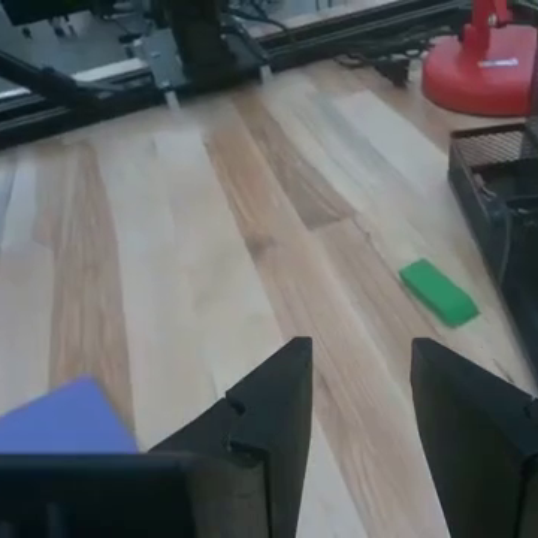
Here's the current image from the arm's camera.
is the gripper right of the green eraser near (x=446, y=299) no
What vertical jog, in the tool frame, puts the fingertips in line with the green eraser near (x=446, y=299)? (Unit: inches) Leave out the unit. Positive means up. -2.2
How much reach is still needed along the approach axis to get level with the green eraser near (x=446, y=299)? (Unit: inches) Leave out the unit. 6.1
